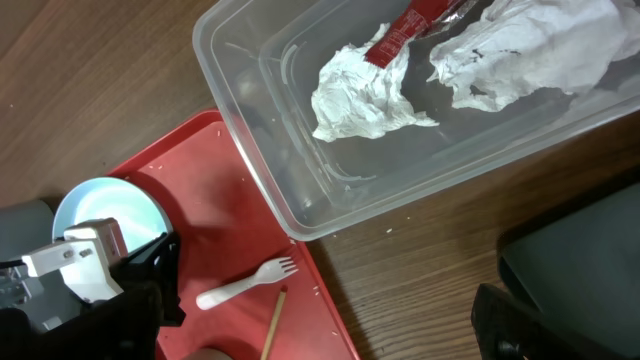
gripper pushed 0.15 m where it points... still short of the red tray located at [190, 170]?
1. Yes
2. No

1

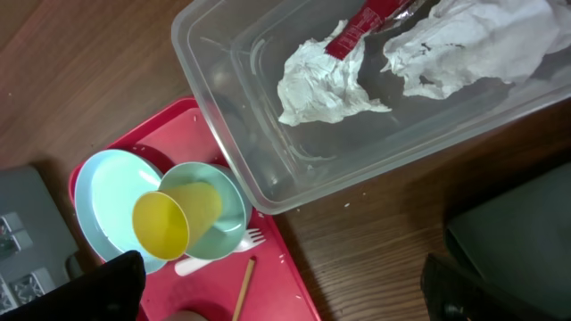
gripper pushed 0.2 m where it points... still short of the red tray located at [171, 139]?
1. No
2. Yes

2

